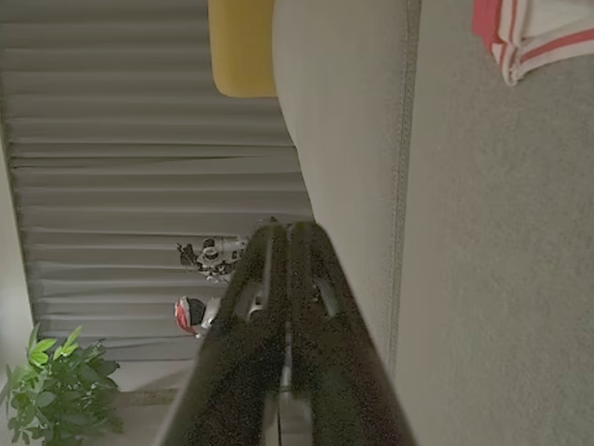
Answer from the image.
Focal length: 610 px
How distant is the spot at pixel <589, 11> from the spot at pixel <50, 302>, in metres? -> around 4.605 metres
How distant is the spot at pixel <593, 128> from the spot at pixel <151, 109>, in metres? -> around 3.907 metres
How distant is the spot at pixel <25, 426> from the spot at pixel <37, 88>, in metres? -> around 2.070 metres
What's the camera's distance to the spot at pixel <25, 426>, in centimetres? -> around 359.2 centimetres
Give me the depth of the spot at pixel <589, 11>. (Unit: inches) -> around 6.4 inches
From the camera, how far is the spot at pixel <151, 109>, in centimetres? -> around 390.0 centimetres
